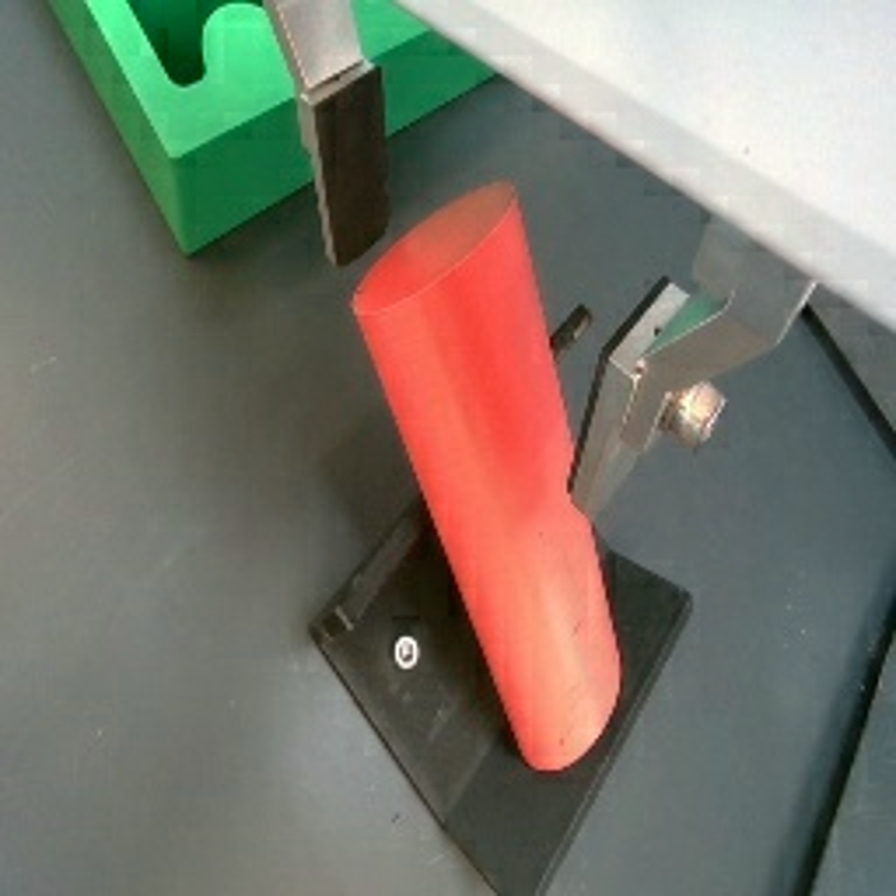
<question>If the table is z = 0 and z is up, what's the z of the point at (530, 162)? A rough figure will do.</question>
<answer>About 0 centimeters.</answer>
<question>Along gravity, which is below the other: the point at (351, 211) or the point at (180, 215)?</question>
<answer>The point at (180, 215).</answer>
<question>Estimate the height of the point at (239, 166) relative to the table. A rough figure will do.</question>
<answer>About 3 centimeters.</answer>
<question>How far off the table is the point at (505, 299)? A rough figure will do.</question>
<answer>About 11 centimeters.</answer>
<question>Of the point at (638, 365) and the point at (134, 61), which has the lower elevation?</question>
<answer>The point at (134, 61).</answer>
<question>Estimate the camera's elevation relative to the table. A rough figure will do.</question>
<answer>About 23 centimeters.</answer>
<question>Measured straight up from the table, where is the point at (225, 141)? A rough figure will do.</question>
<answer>About 4 centimeters.</answer>
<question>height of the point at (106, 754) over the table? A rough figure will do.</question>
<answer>About 0 centimeters.</answer>
